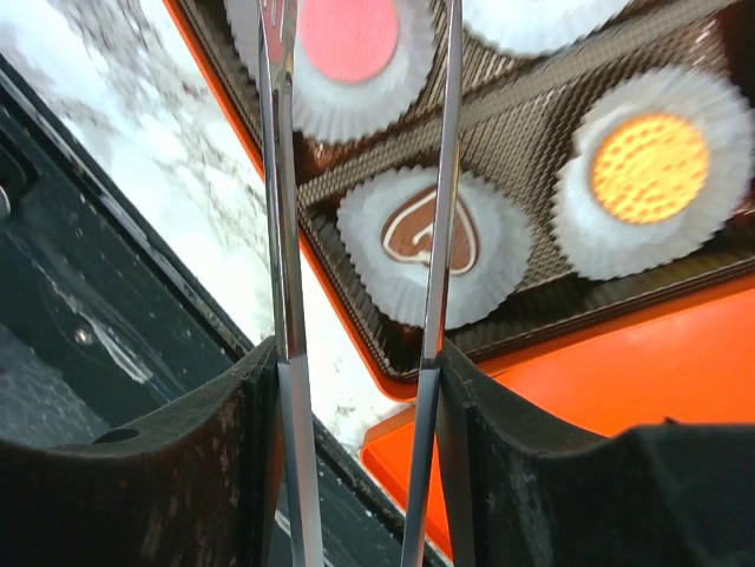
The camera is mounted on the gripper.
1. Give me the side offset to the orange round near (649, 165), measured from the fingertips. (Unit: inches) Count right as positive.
+4.9
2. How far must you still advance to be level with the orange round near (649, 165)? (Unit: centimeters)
9.0
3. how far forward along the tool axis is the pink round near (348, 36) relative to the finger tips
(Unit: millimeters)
138
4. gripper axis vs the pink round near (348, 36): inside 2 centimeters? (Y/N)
N
